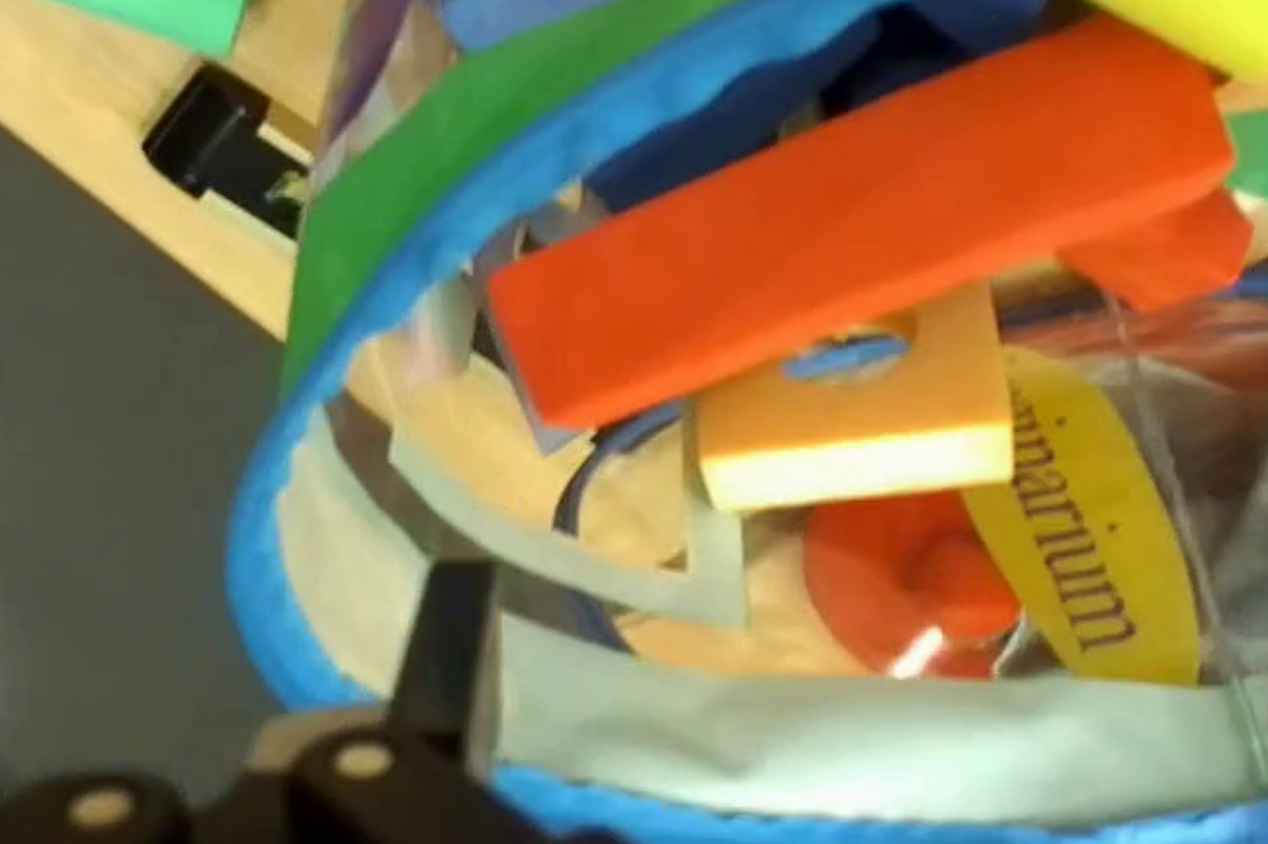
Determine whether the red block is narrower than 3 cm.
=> No
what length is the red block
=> Best guess, 15.2 cm.
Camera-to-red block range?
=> Around 29.6 cm.
